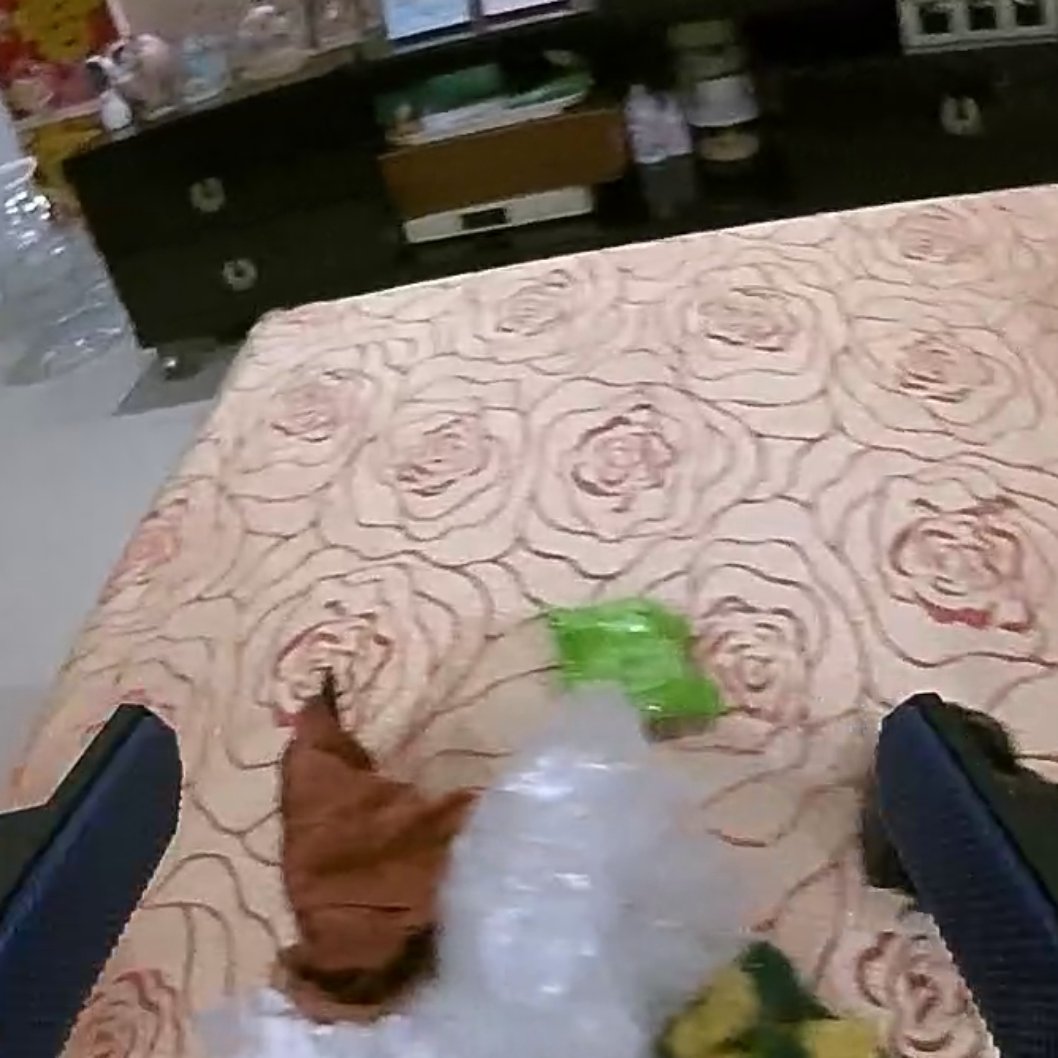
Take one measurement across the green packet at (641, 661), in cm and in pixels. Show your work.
Real size: about 4.7 cm
Opposite edges: (560, 672), (692, 655)
Apparent size = sqrt((692 - 560)^2 + (672 - 655)^2) = 133 px
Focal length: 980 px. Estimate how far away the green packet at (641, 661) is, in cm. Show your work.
Depth = focal length * real size / apparent size = 980 * 4.7 / 133 = 34.6 cm
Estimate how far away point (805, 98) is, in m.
1.221
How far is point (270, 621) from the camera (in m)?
0.427
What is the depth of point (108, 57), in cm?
140.4
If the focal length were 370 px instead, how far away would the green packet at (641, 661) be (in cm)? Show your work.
Depth = focal length * real size / apparent size = 370 * 4.7 / 133 = 13.1 cm
